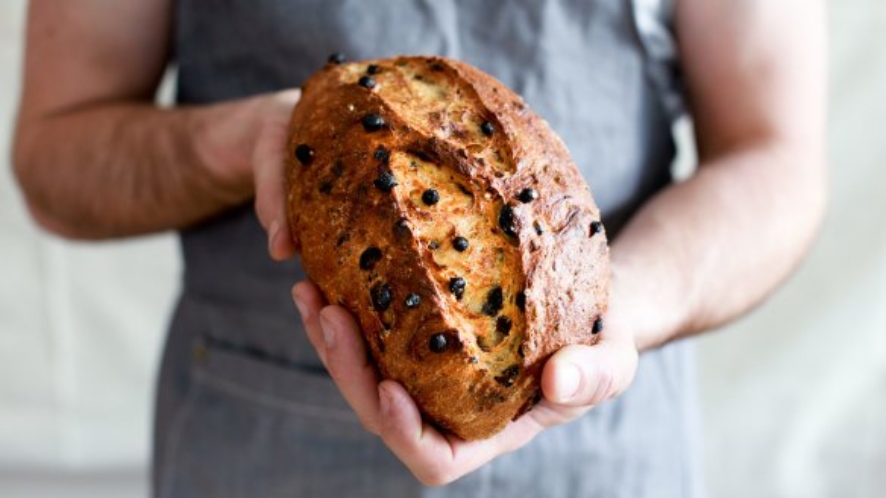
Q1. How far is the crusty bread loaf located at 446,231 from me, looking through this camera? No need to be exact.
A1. 0.81 metres.

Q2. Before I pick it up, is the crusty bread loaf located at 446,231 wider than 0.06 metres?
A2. Yep.

